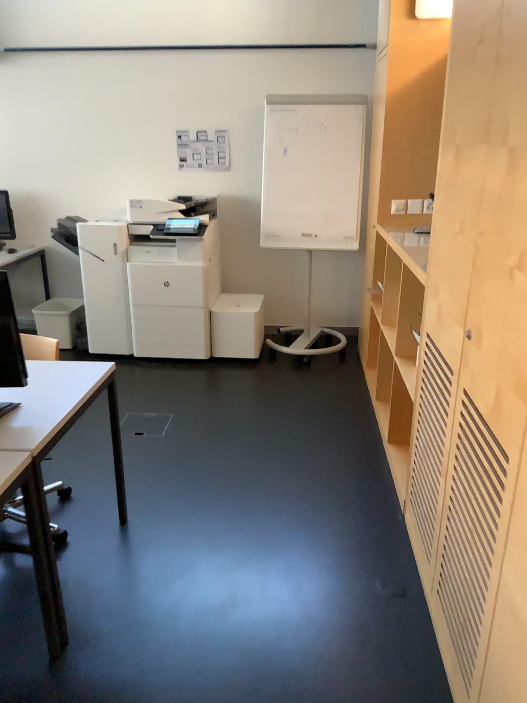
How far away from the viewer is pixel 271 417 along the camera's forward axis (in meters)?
3.47

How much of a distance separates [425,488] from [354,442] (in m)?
1.05

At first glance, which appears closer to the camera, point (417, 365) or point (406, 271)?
point (417, 365)

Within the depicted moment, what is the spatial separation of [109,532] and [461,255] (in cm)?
174

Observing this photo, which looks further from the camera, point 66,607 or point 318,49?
point 318,49

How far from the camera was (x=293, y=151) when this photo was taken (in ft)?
13.8

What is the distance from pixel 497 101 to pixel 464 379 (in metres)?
0.73

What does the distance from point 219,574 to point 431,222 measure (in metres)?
1.52

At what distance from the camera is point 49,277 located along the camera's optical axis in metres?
4.89

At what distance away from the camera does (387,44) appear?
357 centimetres

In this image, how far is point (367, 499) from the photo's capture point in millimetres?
2664

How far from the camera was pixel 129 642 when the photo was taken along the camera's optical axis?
6.23 feet

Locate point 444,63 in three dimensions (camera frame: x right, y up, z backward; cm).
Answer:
(67, 103, -215)

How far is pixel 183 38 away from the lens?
4.32 metres

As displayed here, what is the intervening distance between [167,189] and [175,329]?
122 centimetres

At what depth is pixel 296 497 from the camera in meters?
2.69

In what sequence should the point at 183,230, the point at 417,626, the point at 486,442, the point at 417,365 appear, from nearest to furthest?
the point at 486,442, the point at 417,626, the point at 417,365, the point at 183,230

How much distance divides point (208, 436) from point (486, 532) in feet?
6.53

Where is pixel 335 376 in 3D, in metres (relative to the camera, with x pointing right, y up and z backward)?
(0.51, -0.23, -4.12)

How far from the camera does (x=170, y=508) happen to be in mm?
2594

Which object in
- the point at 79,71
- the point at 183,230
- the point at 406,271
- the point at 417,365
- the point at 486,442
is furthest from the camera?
the point at 79,71

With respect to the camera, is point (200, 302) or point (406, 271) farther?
point (200, 302)

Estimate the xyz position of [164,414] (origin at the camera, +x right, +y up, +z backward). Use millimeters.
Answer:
(-581, -421, -3486)
